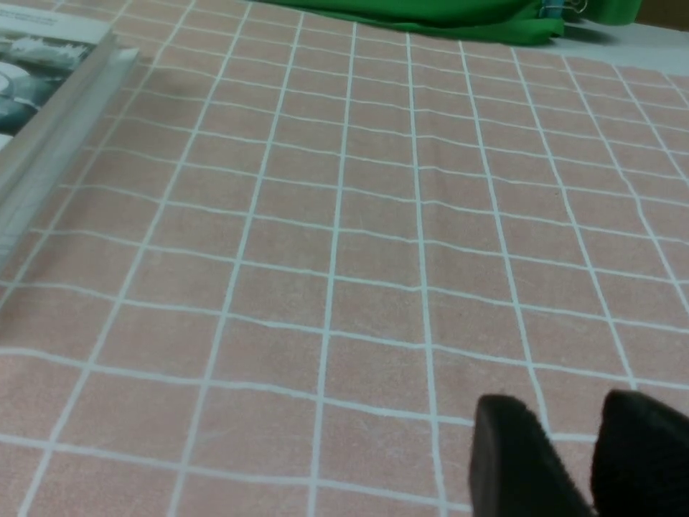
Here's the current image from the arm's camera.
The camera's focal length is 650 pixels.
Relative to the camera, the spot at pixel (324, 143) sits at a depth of 47.3cm.
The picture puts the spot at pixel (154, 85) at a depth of 50.0cm.
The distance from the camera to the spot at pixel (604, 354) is 34.5cm.
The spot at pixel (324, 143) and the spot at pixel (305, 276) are 14.8cm apart.
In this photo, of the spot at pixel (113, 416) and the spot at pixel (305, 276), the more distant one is the spot at pixel (305, 276).
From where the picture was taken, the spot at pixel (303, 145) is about 46.6cm away.
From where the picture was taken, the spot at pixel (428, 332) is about 33.7cm away.
